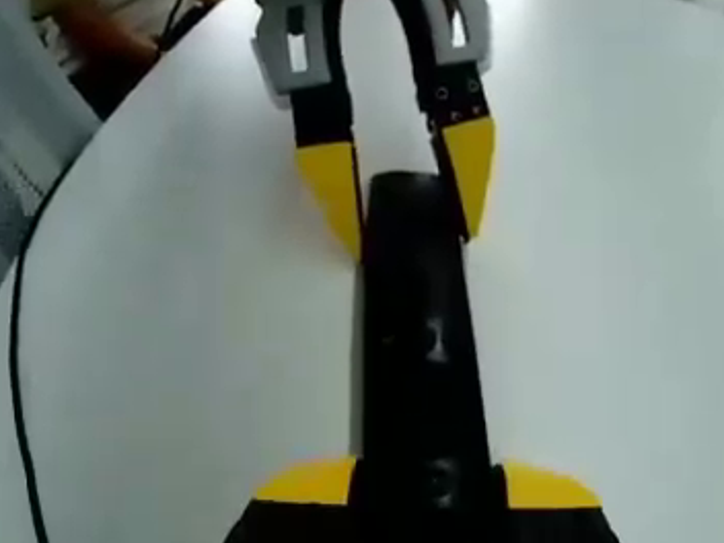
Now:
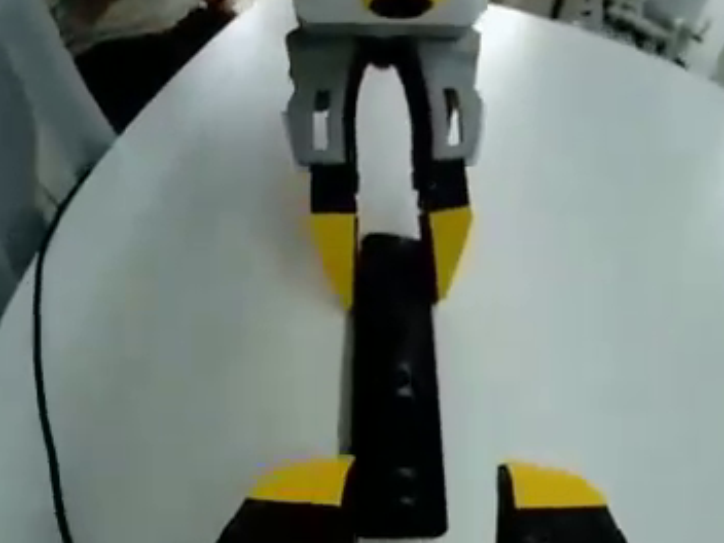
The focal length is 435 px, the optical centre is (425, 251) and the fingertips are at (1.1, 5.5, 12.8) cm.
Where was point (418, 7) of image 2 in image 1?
out of view
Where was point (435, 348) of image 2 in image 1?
[468, 299]
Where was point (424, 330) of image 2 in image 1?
[454, 277]
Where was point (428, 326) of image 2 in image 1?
[459, 271]
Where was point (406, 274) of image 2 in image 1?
[427, 219]
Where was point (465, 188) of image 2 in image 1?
[483, 96]
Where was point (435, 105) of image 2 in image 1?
[430, 5]
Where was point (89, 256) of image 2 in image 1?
[75, 243]
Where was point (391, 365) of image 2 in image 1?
[419, 325]
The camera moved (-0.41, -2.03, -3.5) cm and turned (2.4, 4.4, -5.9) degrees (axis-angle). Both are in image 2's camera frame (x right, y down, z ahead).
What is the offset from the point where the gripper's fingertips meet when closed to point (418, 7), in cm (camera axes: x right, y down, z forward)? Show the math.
Same point in image 1: out of view, so can't triangulate
Depth by eye ≈ 14.2 cm
Right of the camera ≈ -0.2 cm
Down from the camera ≈ -9.0 cm
From the fingertips = (right, down, depth) - fingertips = (-0.2, -9.0, 14.2) - (1.1, 5.5, 12.8) = (-1.3, -14.5, 1.4) cm
Between the fingers? no
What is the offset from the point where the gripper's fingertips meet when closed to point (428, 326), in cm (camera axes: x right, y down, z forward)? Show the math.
Same point in image 1: (459, 271)
Lens distortion: small
Without the rotation = (459, 271) rotated by (-2.4, -4.4, 5.9) degrees = (422, 291)
Shift in y = 291 - 326 = -35 px
Pixels from centre = 291 - 251 = 40 px
Depth = (focal length * move down - pixels from centre * move ahead) / shift = (435 * (-2.03) - 40 * (-3.5)) / (-35) = (-883.05 - (-140)) / (-35) = -743.05 / (-35) = 21.2 cm
Right of the camera = (x - centre x) * depth / focal length = (428 - 425) * 21.2 / 435 = 0.1 cm
Down from the camera = (y - centre y) * depth / focal length = (326 - 251) * 21.2 / 435 = 3.7 cm
From the fingertips = (right, down, depth) - fingertips = (0.1, 3.7, 21.2) - (1.1, 5.5, 12.8) = (-1.0, -1.8, 8.4) cm
Between the fingers? no
